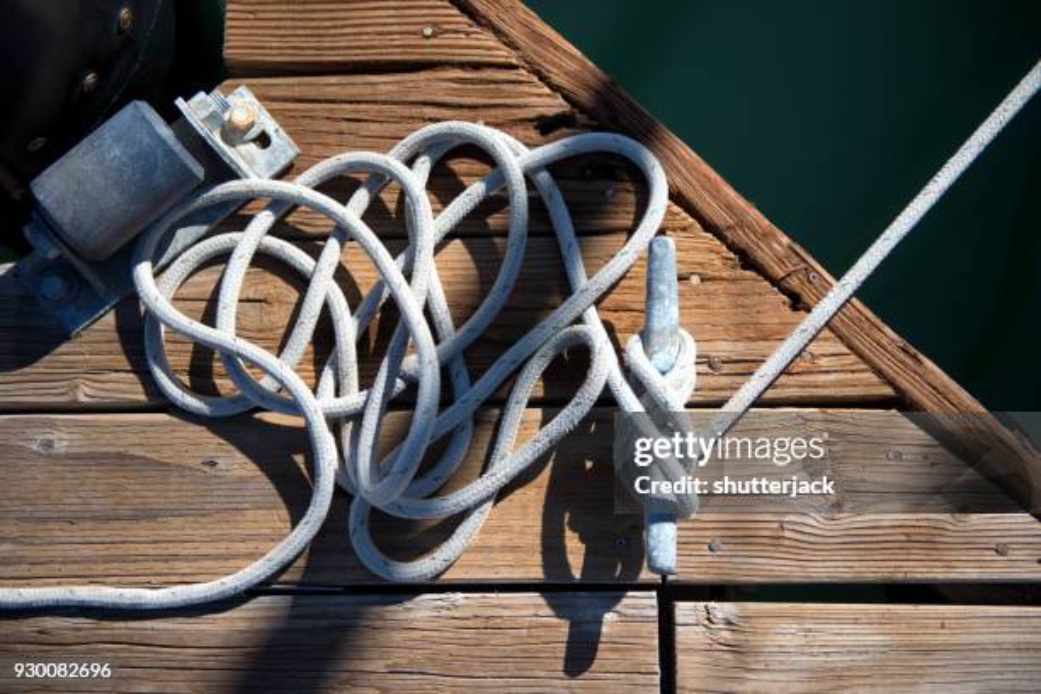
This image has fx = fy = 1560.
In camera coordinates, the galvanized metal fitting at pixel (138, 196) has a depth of 4.1 ft.
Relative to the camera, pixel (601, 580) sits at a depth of 4.1 ft.
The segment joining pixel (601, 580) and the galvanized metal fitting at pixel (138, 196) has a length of 1.6 ft.
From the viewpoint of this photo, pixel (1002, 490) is 4.1 ft away.
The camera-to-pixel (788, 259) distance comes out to 4.2 ft.
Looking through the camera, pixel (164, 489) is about 4.2 ft away.
